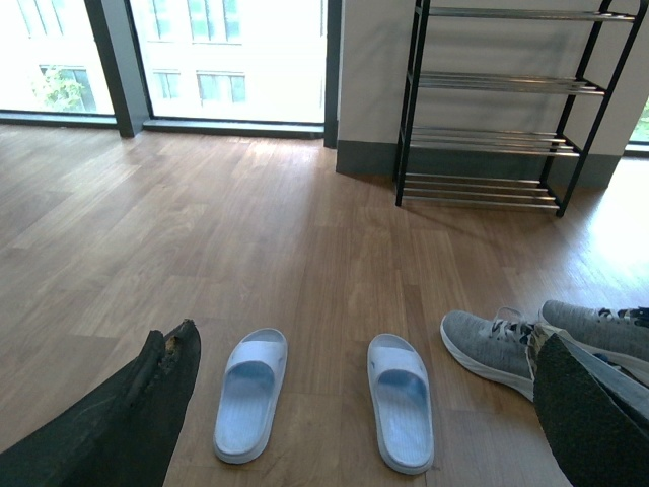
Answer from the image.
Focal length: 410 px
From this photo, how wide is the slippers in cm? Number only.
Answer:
9
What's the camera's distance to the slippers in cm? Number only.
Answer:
65
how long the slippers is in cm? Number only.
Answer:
23
